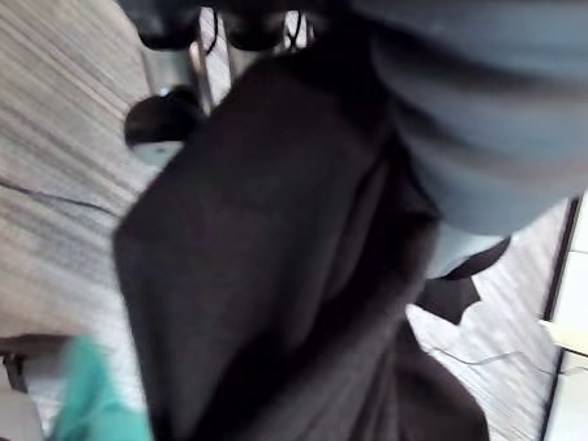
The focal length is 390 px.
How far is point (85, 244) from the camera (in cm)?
55.2
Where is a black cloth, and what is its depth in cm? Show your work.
Pixel: (273, 253)
Endpoints: (130, 319), (431, 249)
Size in the image = sqrt((431 - 130)^2 + (319 - 249)^2) = 309 px
Physical size ≈ 5.6 cm
Distance from the camera = focal length * physical size / size in the image = 390 * 5.6 / 309 = 7.1 cm
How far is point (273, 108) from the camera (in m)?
0.07
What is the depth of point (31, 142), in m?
0.51
